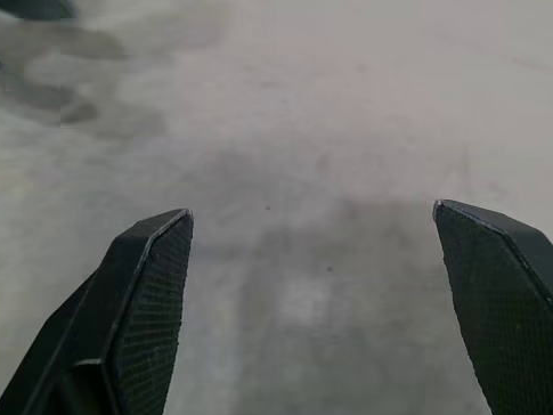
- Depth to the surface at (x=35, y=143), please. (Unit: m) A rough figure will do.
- ~0.20 meters.
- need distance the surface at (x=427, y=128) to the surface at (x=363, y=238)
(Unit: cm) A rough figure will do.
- ~6 centimeters.
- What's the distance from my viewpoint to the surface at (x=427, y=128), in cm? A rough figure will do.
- ~18 centimeters.
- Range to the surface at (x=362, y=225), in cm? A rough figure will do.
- ~16 centimeters.
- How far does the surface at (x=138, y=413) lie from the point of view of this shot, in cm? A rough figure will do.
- ~7 centimeters.
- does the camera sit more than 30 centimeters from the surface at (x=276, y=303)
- No.
